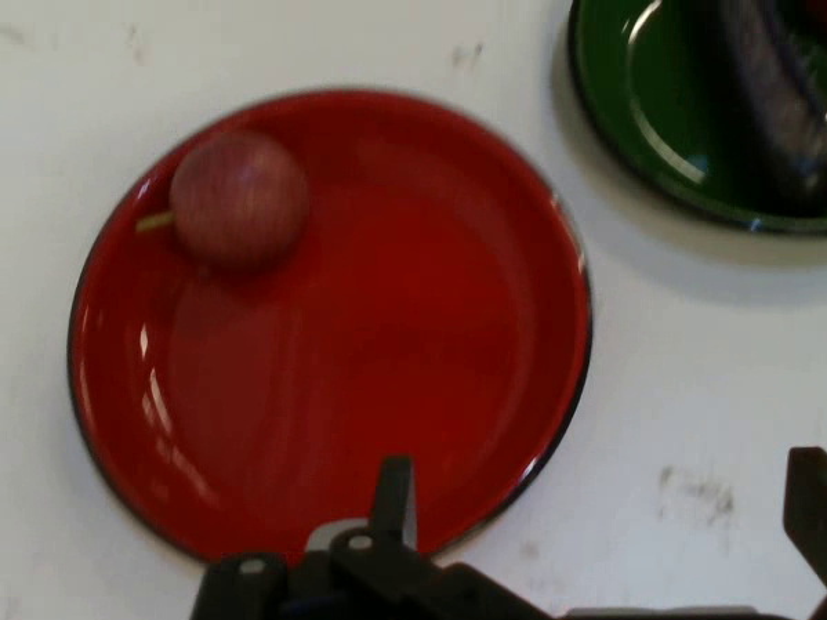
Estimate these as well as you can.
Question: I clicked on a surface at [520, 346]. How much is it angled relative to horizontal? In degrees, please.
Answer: 23 deg.

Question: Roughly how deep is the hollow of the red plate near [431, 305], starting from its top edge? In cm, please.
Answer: 3.3 cm.

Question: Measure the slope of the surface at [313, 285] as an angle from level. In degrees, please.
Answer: 1 deg.

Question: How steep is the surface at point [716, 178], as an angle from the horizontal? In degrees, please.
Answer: 6 deg.

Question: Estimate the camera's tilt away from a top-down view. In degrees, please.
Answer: 23 deg.

